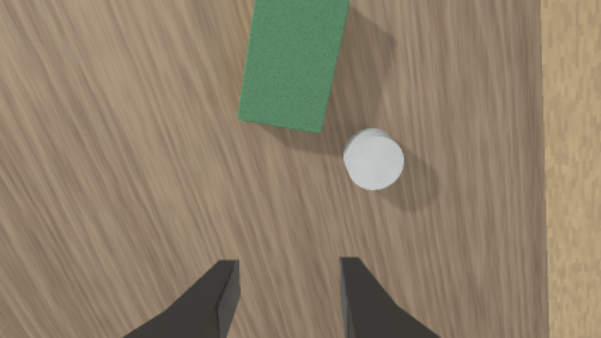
Operator: depth of the cap
(in cm) A rough figure will do.
Robot: 38cm.
Operator: The cap, left of the hand or right of it?
Robot: Right.
Operator: Is the sponge less than 10cm away from the gripper tips or not? (Y/N)
Robot: N.
Operator: Depth of the surface at (123, 290) from the viewer, in cm? A rough figure will do.
Robot: 43cm.
Operator: Advance the TCP 60cm along its approach direction: would it remain short of the surface at (503, 262)? (Y/N)
Robot: N.
